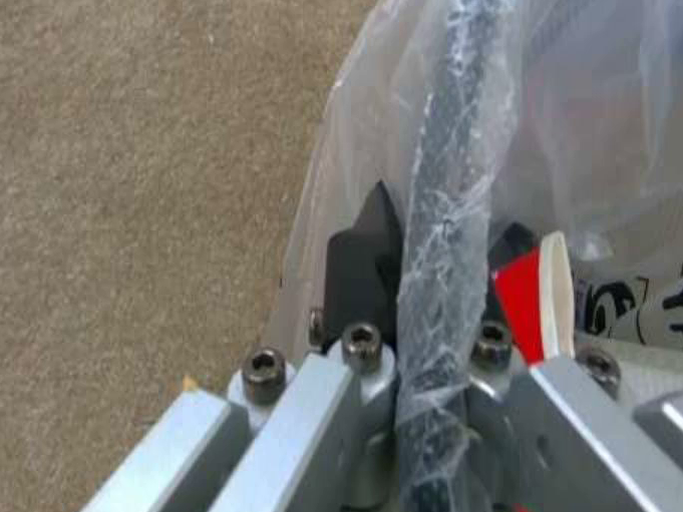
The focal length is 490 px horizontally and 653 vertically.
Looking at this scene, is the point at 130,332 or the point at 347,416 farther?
the point at 130,332

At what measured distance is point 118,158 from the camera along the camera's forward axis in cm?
30.6

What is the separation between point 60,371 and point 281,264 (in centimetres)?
13.2

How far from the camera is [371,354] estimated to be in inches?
3.92

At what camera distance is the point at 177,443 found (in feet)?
0.254

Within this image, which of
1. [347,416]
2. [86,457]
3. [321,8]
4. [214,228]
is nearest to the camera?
[347,416]

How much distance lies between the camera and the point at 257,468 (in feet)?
0.242

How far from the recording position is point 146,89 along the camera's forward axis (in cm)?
32.0

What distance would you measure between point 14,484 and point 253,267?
15.2cm

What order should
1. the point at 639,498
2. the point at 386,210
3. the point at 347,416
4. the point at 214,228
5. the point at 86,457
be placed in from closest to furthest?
the point at 639,498, the point at 347,416, the point at 386,210, the point at 86,457, the point at 214,228

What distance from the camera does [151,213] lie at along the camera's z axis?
0.994 ft

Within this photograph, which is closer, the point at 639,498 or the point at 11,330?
the point at 639,498

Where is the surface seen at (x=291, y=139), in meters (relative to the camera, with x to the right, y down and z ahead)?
(-0.034, -0.060, 0.333)

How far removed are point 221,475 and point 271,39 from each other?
30.5 centimetres

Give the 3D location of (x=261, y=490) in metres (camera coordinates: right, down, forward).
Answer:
(-0.011, 0.025, 0.071)

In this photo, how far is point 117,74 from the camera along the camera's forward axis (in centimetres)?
31.8

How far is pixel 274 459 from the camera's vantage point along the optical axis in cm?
7.5

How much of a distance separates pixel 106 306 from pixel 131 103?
0.326ft

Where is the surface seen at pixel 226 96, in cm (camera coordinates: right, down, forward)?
(-7.8, -8.1, 33.0)

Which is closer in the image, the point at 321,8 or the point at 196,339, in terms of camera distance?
the point at 196,339

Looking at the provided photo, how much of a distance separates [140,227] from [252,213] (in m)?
0.067

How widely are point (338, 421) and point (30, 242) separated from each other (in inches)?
10.64

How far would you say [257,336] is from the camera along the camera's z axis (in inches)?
11.99
